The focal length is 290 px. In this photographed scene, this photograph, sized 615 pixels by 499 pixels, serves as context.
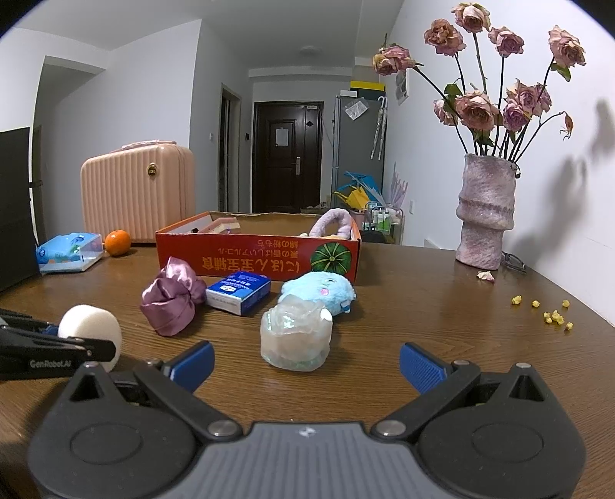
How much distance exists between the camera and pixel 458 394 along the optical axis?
6.8cm

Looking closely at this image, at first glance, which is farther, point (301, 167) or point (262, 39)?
point (301, 167)

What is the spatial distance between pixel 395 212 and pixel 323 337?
194.5cm

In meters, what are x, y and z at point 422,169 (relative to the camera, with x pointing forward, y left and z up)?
(1.597, -0.709, 0.677)

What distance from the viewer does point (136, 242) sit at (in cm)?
63.1

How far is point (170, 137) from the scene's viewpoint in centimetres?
245.6

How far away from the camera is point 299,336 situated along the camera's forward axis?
22.1 cm

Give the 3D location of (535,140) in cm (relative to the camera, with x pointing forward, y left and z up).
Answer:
(51.3, -60.4, 36.6)

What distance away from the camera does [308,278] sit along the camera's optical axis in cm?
35.3

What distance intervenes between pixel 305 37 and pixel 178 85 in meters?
1.729

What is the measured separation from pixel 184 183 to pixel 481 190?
0.656 metres

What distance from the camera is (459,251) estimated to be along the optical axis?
58.1 cm

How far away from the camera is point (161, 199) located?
21.87 inches

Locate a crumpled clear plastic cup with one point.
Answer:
(296,335)

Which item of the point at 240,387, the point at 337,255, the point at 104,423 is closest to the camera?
the point at 104,423

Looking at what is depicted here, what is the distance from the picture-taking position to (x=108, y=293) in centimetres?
36.4

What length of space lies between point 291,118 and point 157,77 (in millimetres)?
2567

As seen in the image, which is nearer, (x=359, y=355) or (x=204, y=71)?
(x=359, y=355)
